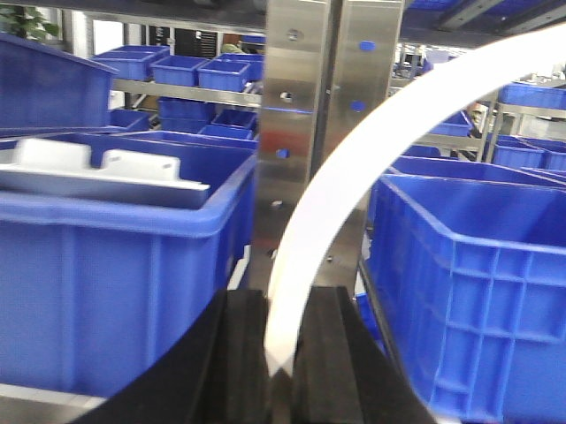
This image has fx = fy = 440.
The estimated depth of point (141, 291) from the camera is 33.7 centimeters.
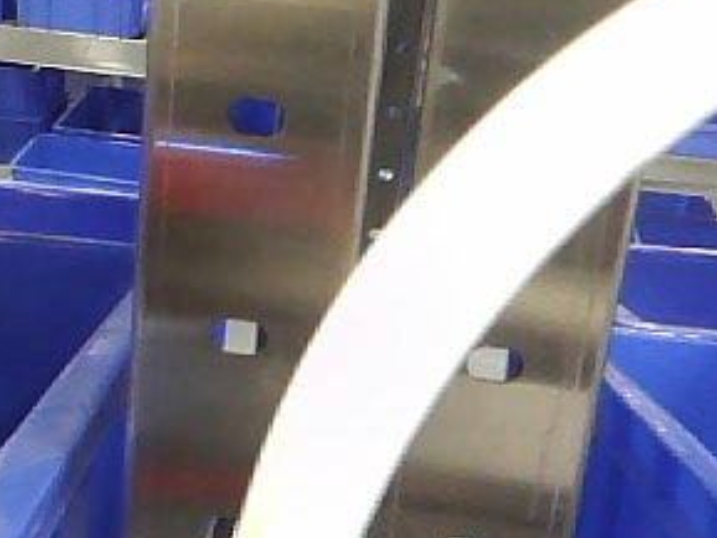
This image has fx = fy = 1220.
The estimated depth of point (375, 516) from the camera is 30.3 centimeters.
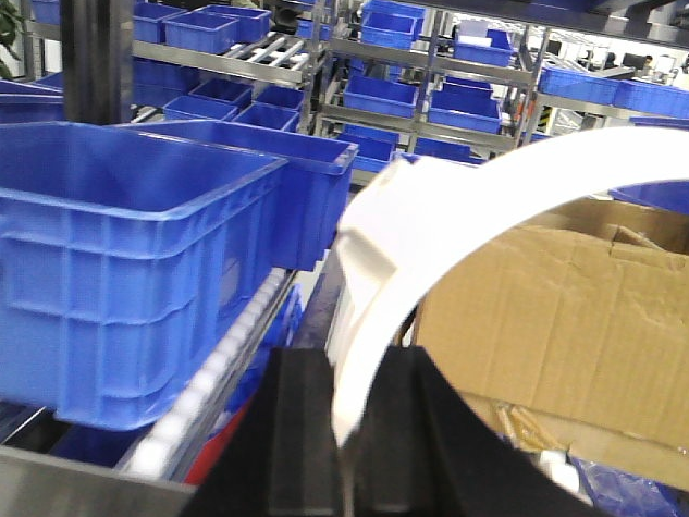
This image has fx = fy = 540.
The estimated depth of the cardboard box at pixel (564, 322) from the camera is 43.8 centimeters.
